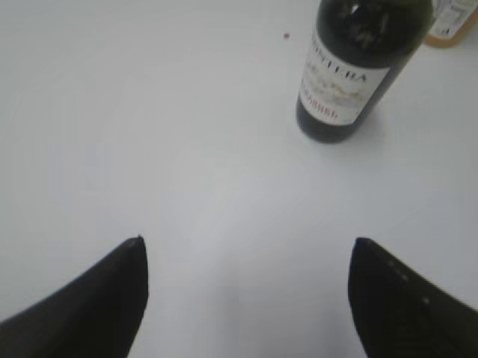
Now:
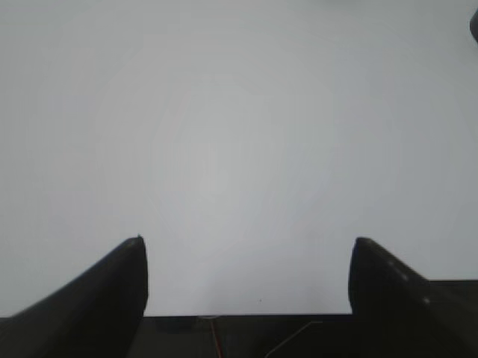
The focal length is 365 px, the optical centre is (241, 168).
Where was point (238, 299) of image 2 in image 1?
out of view
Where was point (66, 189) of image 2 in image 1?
out of view
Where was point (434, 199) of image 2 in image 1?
out of view
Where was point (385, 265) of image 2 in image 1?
on the gripper
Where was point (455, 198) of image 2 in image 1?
out of view
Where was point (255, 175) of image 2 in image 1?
out of view
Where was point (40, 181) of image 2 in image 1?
out of view
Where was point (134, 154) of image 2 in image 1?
out of view
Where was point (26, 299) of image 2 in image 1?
out of view
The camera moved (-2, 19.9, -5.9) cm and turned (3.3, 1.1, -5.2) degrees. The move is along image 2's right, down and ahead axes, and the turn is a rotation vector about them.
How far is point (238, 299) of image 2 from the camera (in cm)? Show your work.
In image 1: out of view, so can't triangulate
Depth by eye ~ 30.5 cm
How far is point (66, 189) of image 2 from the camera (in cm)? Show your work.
In image 1: out of view, so can't triangulate
Depth by eye ~ 32.1 cm
